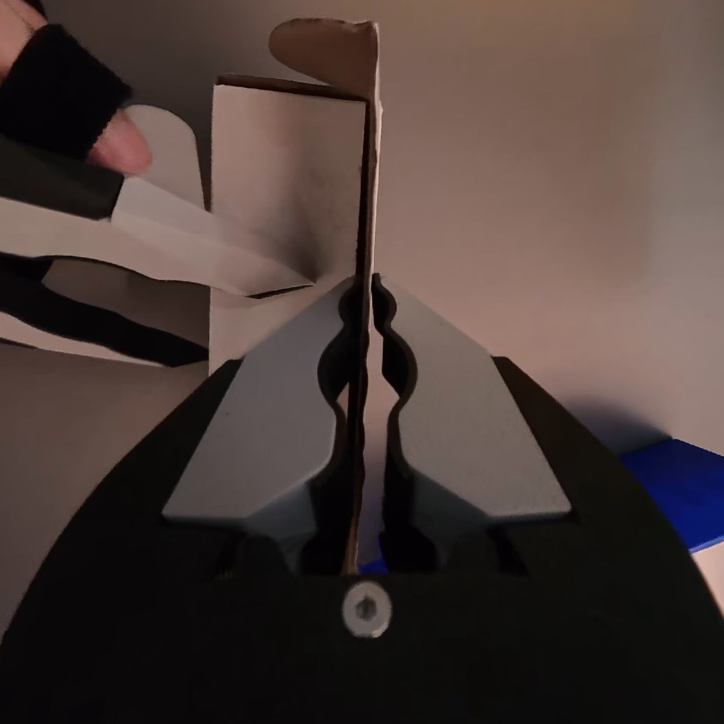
- Relative to the camera, is point (258, 165) farther off than point (223, 13)?
- no
- Relative to the camera, is point (150, 301) farther off than point (594, 368)?
- no
- Estimate how far from the lens point (51, 488) is.
- 0.258 metres
- How far does point (592, 95) lie from the point of view of this shot?
- 0.260 metres
- Point (4, 432) is how far from point (594, 368)?
- 0.384 metres
- At what distance from the camera does point (4, 432) appear?
- 0.244 metres
